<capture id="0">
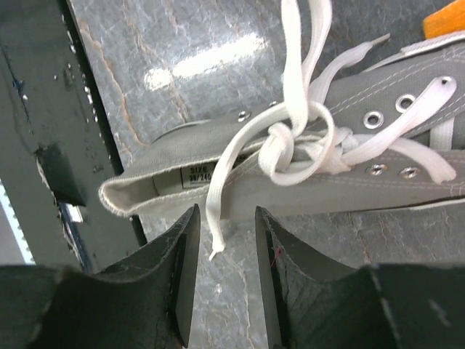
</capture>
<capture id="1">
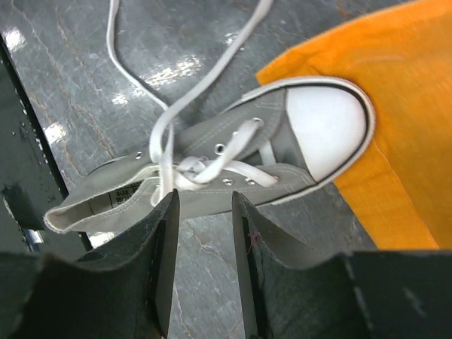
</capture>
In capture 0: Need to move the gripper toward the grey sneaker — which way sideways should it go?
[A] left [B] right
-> [B] right
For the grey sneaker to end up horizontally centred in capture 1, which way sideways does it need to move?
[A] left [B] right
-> [A] left
